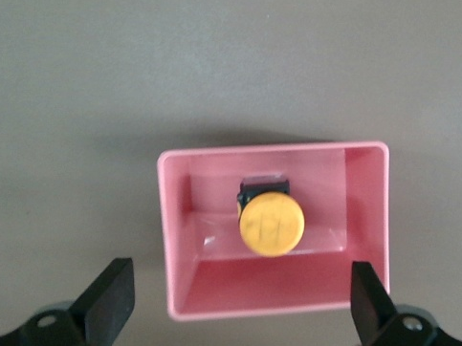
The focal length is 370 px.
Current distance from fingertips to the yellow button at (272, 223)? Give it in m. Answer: approx 0.059 meters
